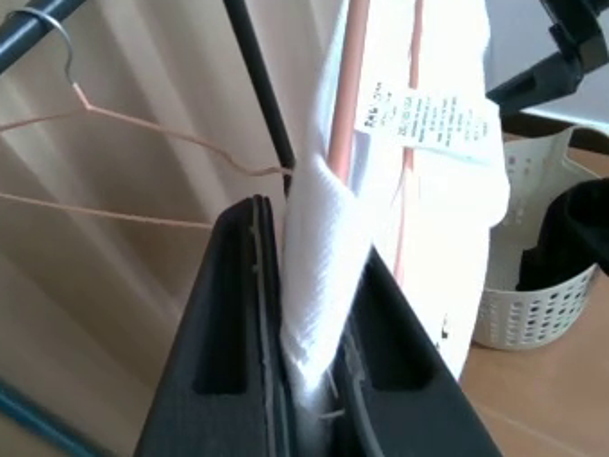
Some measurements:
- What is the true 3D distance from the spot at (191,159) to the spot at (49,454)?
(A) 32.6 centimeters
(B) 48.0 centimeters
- B
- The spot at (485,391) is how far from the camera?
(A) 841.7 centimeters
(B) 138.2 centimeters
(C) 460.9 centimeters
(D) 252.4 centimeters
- B
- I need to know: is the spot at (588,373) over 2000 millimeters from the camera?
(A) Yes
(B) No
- B
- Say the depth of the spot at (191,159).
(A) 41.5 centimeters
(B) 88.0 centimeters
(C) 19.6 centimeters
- B
